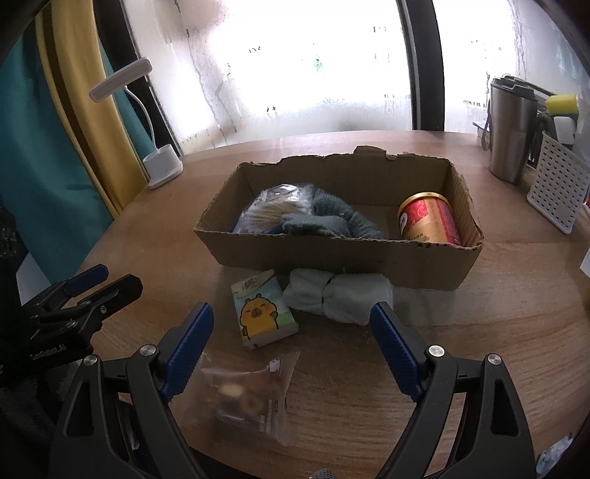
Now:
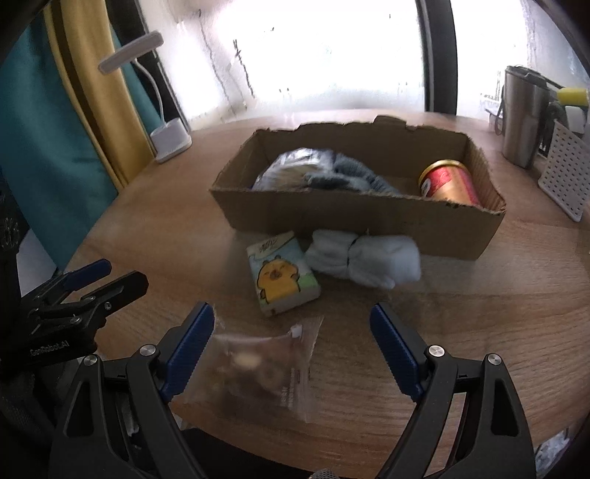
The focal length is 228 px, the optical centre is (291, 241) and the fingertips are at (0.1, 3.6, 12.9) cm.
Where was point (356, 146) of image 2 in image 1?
[336, 177]
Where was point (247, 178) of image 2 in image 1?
[231, 214]
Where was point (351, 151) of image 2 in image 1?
[331, 184]
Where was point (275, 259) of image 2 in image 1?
[256, 298]
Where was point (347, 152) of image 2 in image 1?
[326, 186]
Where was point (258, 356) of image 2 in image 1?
[240, 388]
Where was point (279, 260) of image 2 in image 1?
[259, 299]
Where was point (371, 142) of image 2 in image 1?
[351, 173]
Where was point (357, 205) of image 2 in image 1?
[331, 247]
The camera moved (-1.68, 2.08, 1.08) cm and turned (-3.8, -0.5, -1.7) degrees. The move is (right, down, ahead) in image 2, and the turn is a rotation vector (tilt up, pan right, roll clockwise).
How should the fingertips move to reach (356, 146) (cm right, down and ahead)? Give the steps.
In image 1: (336, 177)
Lens distortion: too large to triangulate
Estimated depth: about 24.0 cm
Right of the camera: about 7.5 cm
Down from the camera: about -11.0 cm
Offset = (right, down, depth) - fingertips = (7.5, -11.0, 24.0) - (0.1, 3.6, 12.9) = (7.4, -14.6, 11.1) cm
Between the fingers? no
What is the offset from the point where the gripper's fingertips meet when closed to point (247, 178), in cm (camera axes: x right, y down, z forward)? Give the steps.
In image 1: (231, 214)
Lens distortion: too large to triangulate
Estimated depth: about 25.8 cm
Right of the camera: about -5.2 cm
Down from the camera: about -7.5 cm
Offset = (right, down, depth) - fingertips = (-5.2, -7.5, 25.8) - (0.1, 3.6, 12.9) = (-5.3, -11.1, 12.9) cm
Between the fingers? no
